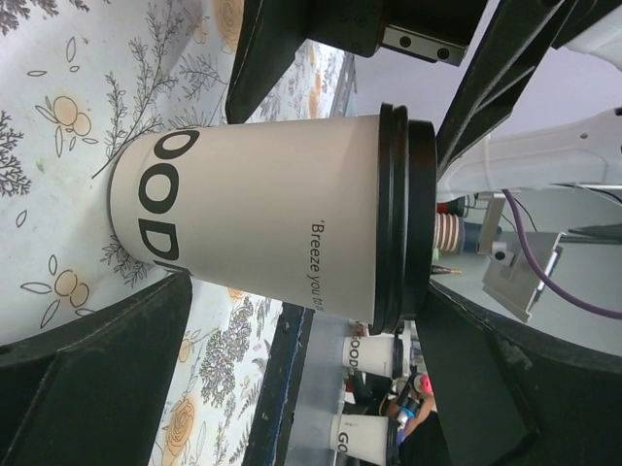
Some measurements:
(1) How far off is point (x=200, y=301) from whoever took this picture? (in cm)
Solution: Estimated at 23 cm.
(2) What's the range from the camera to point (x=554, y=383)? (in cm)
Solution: About 6 cm.
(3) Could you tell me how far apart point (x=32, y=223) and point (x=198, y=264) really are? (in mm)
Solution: Just about 55 mm.
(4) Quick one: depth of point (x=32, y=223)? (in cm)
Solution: Close to 12 cm.
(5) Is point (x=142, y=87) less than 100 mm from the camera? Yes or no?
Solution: no
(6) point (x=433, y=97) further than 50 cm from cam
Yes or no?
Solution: yes
